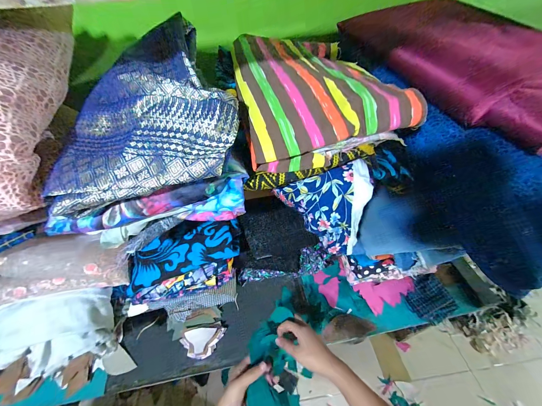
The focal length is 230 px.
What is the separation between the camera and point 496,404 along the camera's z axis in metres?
1.00

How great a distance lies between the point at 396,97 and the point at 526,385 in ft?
5.30

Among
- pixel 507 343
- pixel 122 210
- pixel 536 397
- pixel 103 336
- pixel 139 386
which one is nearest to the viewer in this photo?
pixel 122 210

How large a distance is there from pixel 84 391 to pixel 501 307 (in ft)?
5.82

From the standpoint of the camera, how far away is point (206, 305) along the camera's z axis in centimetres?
42.2

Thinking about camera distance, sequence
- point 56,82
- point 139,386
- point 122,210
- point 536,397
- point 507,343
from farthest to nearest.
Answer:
point 507,343 → point 536,397 → point 139,386 → point 56,82 → point 122,210

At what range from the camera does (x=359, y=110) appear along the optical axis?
228 millimetres

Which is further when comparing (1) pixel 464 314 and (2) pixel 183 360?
(1) pixel 464 314

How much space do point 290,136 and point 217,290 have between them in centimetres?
32.2

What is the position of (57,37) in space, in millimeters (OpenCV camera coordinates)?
(-264, -206, 282)

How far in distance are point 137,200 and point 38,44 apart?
0.720 feet

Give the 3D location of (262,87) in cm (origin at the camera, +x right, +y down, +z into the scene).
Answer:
(-0.9, -13.5, 26.7)

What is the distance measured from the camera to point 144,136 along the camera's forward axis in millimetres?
208

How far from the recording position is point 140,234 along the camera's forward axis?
0.28m

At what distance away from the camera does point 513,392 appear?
102.3 cm

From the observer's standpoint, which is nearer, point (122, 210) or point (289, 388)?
point (122, 210)

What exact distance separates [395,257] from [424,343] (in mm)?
1155

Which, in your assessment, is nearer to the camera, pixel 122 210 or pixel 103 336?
pixel 122 210

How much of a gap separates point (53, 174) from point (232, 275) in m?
0.30

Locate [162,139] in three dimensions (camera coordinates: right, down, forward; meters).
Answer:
(-0.098, -0.058, 0.205)

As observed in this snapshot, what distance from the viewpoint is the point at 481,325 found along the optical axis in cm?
119.4

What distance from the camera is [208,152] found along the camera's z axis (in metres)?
0.20

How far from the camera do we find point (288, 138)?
0.752 feet
